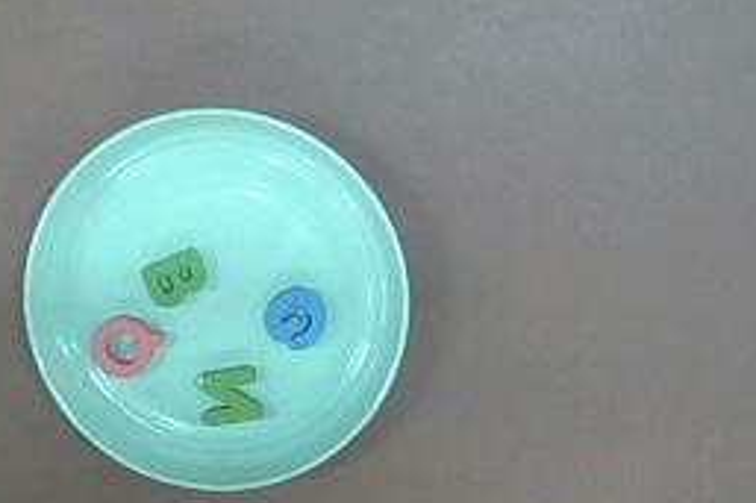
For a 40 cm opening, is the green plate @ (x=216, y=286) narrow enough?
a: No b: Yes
b: Yes
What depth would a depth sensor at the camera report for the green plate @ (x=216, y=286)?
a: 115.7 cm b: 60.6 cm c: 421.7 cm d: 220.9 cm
b: 60.6 cm
